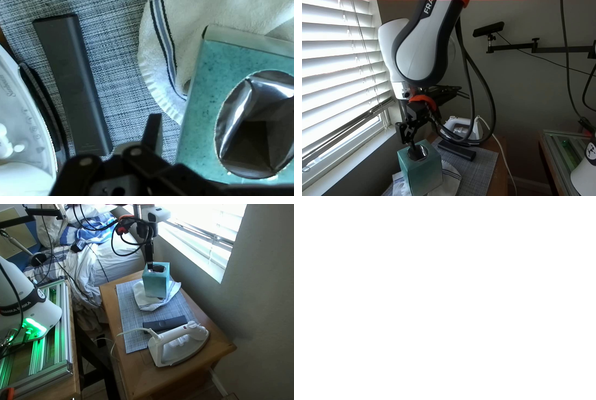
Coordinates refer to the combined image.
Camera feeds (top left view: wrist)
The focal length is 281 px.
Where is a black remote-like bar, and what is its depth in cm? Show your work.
Position in the image: (71, 82)
Edges: (58, 91), (94, 79)
Size in pixels = sqrt((94 - 58)**2 + (91 - 79)**2) = 38 px
Real size ~ 4.5 cm
Distance = focal length * real size / size in pixels = 281 * 4.5 / 38 = 33.3 cm
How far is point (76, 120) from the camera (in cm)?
35.1
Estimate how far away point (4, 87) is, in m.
0.326
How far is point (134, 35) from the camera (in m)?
0.339
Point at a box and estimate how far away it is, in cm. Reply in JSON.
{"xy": [202, 100], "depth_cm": 19.9}
